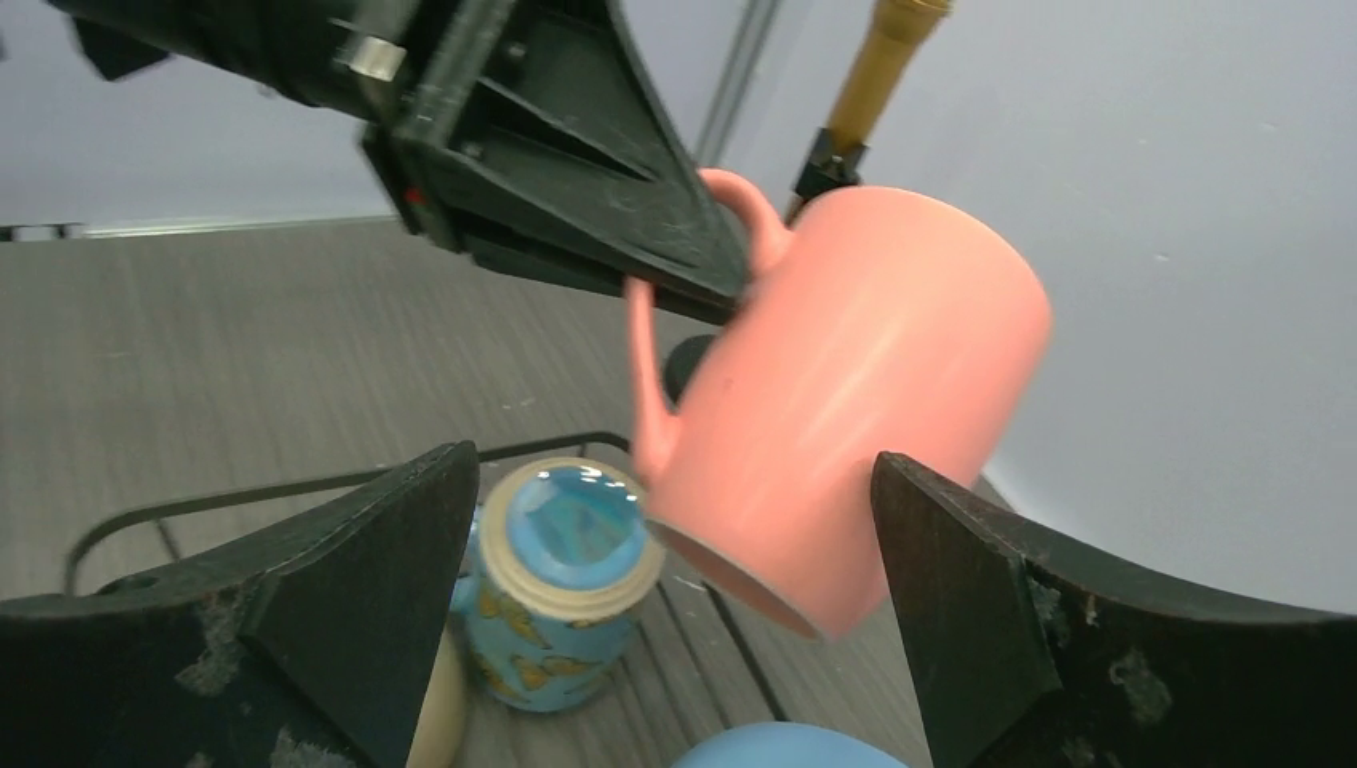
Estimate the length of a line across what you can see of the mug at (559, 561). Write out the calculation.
True size: about 13.0 cm
Endpoints: (499, 698), (603, 464)
Size in the image = sqrt((603 - 499)^2 + (698 - 464)^2) = 256 px
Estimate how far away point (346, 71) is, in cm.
14.7
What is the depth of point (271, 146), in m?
0.61
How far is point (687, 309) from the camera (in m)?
0.19
